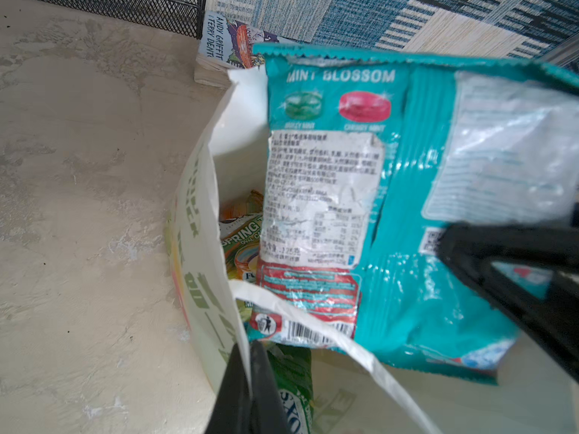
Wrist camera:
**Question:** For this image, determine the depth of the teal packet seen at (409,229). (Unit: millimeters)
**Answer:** 115 mm.

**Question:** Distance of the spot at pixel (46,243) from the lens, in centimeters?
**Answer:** 25.0 cm.

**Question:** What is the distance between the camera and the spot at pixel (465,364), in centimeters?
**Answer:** 14.0 cm.

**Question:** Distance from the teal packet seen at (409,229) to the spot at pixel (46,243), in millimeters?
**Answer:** 358 mm.

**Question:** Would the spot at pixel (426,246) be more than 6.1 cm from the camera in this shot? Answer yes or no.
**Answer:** Yes.

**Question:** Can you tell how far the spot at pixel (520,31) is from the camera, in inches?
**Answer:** 24.2 in.

